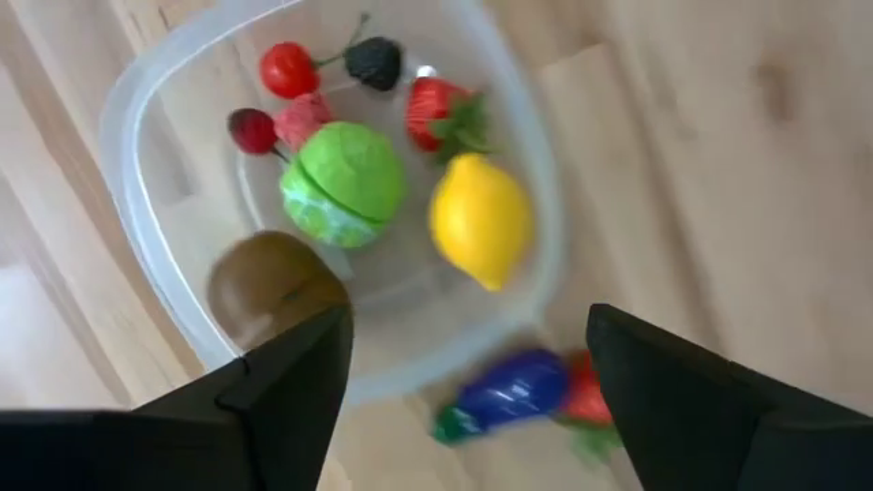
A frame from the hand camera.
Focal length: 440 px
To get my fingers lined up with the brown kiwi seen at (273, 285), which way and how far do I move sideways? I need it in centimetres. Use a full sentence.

The arm's lateral step to align the jaws with the brown kiwi seen at (273, 285) is 8 cm to the left.

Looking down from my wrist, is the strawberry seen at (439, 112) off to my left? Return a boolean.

True

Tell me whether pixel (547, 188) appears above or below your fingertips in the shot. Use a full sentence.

Pixel (547, 188) appears above the fingertips in the shot.

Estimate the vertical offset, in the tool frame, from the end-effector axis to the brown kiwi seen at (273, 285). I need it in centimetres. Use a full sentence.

The up/down move of the end effector in its own frame that lines it up with the brown kiwi seen at (273, 285) is 2 cm down.

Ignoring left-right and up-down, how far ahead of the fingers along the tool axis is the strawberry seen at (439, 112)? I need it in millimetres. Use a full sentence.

The approach-axis offset between the TCP and the strawberry seen at (439, 112) is 97 mm.

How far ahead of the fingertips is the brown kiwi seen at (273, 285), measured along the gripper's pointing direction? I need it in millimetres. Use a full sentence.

The brown kiwi seen at (273, 285) lies ahead of the gripper tips, along the gripper axis, by 71 mm.

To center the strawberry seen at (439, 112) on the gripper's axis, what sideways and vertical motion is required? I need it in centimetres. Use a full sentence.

The sideways and vertical offset from the gripper's axis to the strawberry seen at (439, 112) is 1 cm to the left and 5 cm up.

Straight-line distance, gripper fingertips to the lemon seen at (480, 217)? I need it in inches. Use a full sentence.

The distance from the fingertips to the lemon seen at (480, 217) is 3 in.

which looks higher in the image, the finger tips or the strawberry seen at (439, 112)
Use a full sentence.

The strawberry seen at (439, 112) is higher in the image.

